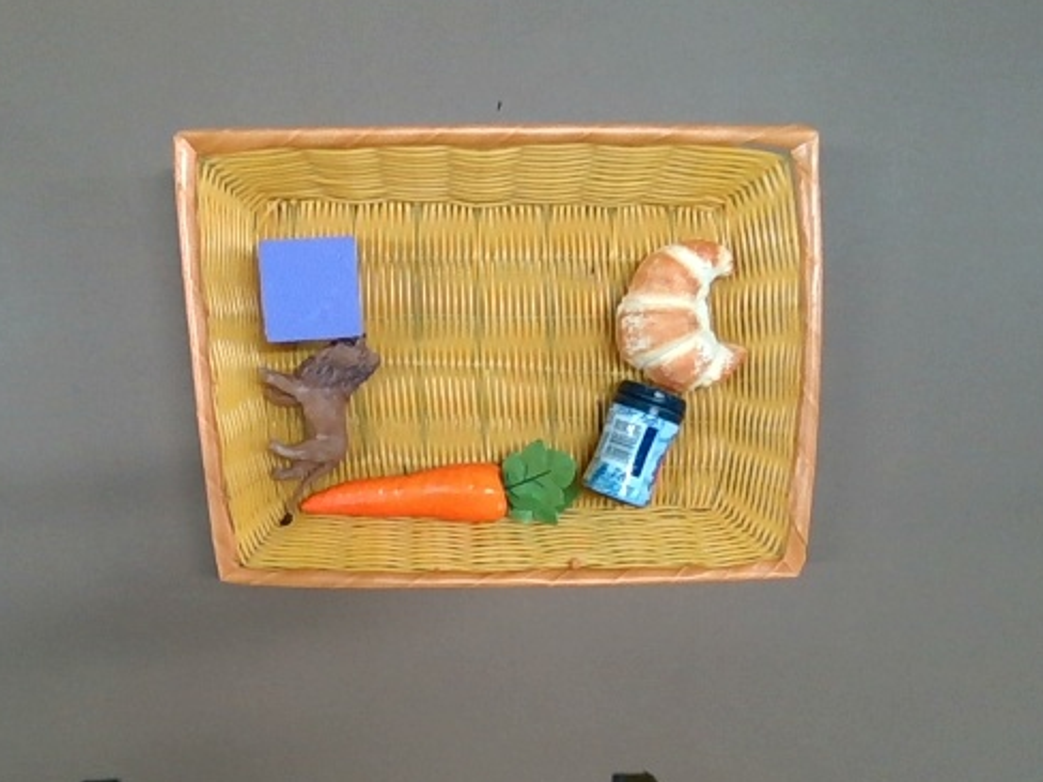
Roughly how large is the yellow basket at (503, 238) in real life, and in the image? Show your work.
Physical span ≈ 39.4 cm
Opposite edges: (193, 359), (819, 352)
Span in the image = √((819 - 193)² + (359 - 352)²) = 626 px
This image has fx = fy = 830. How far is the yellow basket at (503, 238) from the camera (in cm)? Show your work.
Depth = focal length · physical span / span in the image = 830 · 39.4 / 626 = 52.2 cm
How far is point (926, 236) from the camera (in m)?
0.572
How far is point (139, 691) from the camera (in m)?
0.621
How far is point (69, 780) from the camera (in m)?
0.631
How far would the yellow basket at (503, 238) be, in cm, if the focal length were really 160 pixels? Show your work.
Depth = focal length · physical span / span in the image = 160 · 39.4 / 626 = 10.1 cm
